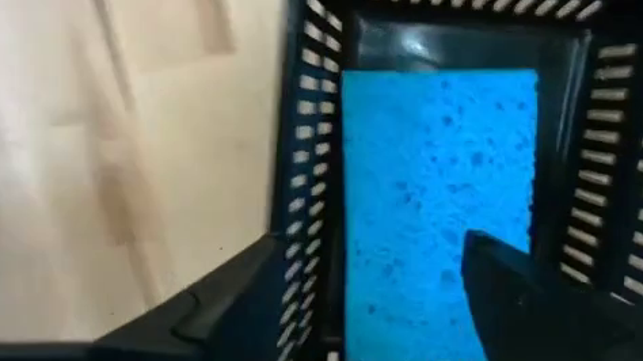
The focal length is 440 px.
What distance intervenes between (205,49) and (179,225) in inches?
2.55

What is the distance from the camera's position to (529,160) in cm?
14.0

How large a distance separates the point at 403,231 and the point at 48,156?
0.132 m

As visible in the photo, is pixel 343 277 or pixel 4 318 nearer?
pixel 343 277

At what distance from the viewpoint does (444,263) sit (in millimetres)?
148

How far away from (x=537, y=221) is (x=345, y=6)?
99 millimetres

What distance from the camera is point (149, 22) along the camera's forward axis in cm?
15.2

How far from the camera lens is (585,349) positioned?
2.36 inches

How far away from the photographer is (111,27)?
0.503ft

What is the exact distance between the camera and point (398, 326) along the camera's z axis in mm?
145

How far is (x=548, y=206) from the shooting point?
0.151 meters

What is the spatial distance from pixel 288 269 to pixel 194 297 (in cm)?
4.3

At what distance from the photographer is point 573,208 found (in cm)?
14.8

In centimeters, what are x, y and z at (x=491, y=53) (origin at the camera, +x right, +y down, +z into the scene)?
(5.7, -4.2, 14.4)

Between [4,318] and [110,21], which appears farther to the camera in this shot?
[4,318]

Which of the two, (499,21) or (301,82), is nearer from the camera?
(301,82)

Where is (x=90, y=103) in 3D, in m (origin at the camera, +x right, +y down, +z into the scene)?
(-0.083, -0.028, 0.159)
